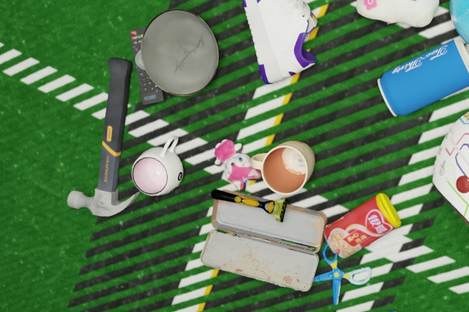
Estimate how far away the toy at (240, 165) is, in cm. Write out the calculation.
Edges: (216, 144), (246, 186)
Physical size parallel to the image plane ≈ 9.4 cm
Size in the image = √((246 - 216)² + (186 - 144)²) = 52 px
Focal length ≈ 660 px
Distance = focal length × physical size / size in the image = 660 × 9.4 / 52 = 119.3 cm
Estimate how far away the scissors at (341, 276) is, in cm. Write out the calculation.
Edges: (322, 251), (371, 276)
Physical size parallel to the image plane ≈ 10.3 cm
Size in the image = √((371 - 322)² + (276 - 251)²) = 55 px
Distance = focal length × physical size / size in the image = 660 × 10.3 / 55 = 123.6 cm
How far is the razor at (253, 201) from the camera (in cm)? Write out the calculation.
Edges: (211, 192), (285, 211)
Physical size parallel to the image plane ≈ 13.9 cm
Size in the image = √((285 - 211)² + (211 - 192)²) = 76 px
Distance = focal length × physical size / size in the image = 660 × 13.9 / 76 = 120.7 cm
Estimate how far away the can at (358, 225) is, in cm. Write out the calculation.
Edges: (328, 246), (394, 207)
Physical size parallel to the image plane ≈ 13.5 cm
Size in the image = √((394 - 328)² + (246 - 207)²) = 77 px
Distance = focal length × physical size / size in the image = 660 × 13.5 / 77 = 115.7 cm
